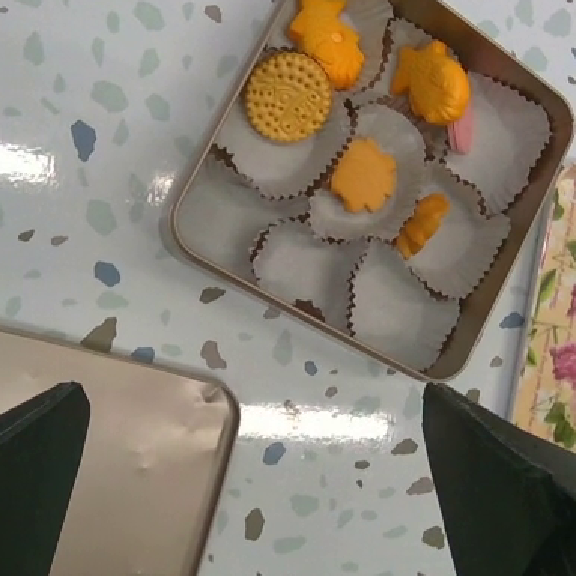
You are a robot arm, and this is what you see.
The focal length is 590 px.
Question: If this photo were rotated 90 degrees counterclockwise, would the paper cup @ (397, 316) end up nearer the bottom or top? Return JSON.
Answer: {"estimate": "top"}

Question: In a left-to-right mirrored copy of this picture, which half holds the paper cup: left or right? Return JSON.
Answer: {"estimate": "left"}

